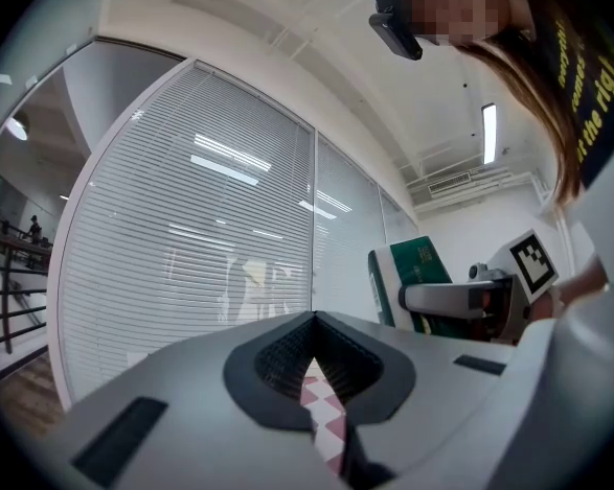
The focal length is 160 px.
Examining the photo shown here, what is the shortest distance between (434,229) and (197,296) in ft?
14.092

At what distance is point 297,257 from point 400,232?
1896 millimetres

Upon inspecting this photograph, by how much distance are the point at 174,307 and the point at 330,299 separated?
76.2 centimetres

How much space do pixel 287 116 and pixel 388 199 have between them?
171.3cm

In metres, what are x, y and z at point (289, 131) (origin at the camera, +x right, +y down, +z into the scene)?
(-0.135, -0.818, 0.976)

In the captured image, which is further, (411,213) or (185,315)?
(411,213)

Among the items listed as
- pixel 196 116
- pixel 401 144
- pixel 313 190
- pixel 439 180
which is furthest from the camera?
pixel 439 180

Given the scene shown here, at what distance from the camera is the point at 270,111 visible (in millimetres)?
890

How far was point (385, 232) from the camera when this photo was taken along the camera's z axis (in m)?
1.671

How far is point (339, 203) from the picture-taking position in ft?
3.806

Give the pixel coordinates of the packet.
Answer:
(419, 269)

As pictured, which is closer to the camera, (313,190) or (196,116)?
(196,116)

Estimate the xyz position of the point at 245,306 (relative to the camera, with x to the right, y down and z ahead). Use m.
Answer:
(-0.258, 0.259, 0.619)

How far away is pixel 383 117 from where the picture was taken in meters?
1.726

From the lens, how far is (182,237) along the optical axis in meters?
0.510

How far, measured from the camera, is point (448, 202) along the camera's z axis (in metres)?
2.630

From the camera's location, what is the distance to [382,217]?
1699mm

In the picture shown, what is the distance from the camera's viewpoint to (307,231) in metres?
0.901
